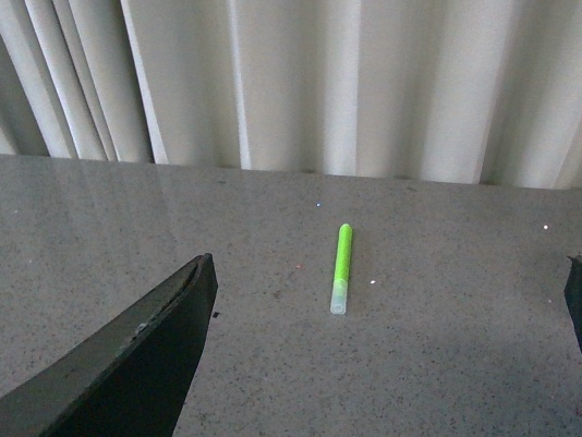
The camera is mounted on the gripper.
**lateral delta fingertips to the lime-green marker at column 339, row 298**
0.017 metres to the left

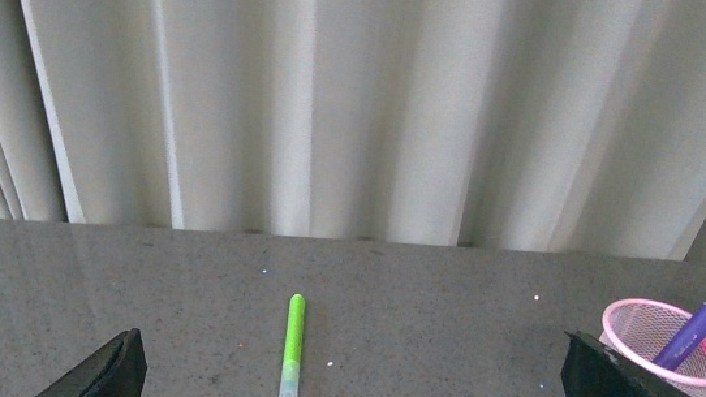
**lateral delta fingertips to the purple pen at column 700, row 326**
0.301 metres to the right

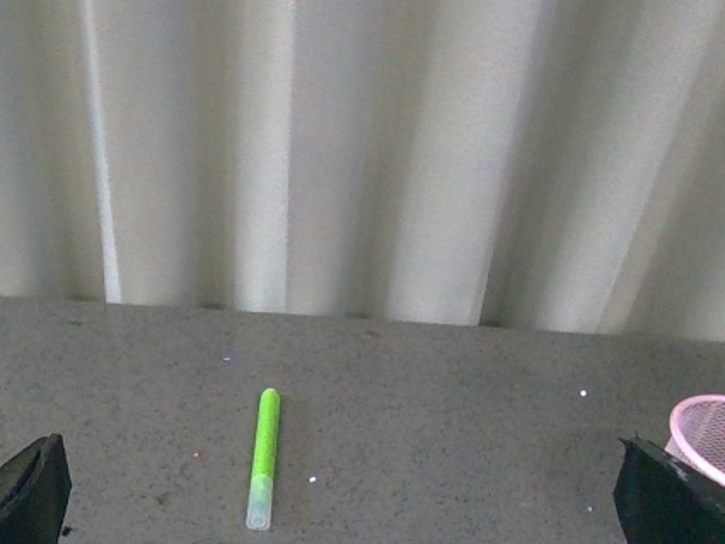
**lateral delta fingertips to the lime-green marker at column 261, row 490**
0.017 metres to the left

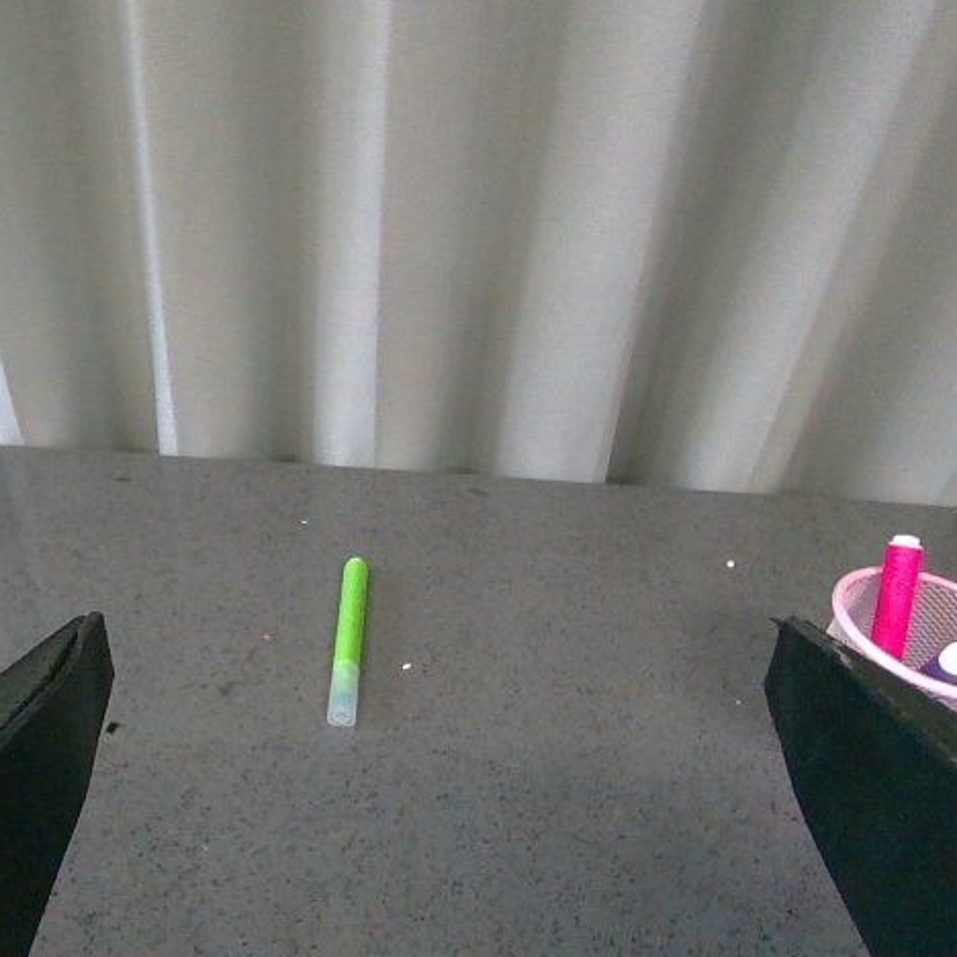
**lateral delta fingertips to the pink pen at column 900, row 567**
0.257 metres to the right

